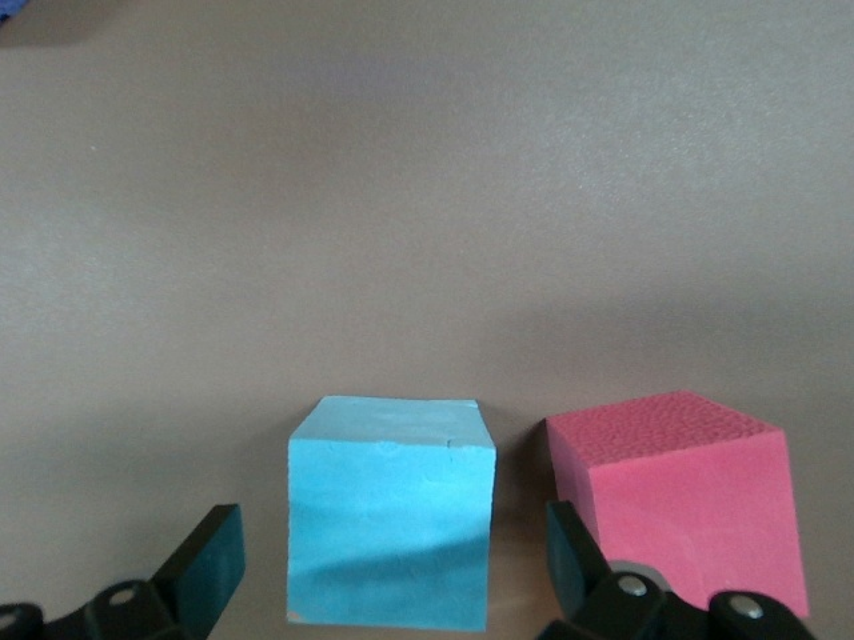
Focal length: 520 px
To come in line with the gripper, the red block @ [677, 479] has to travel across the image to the left.
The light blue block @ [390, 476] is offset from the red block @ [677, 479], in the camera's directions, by 9 centimetres left, 0 centimetres up and 0 centimetres back.
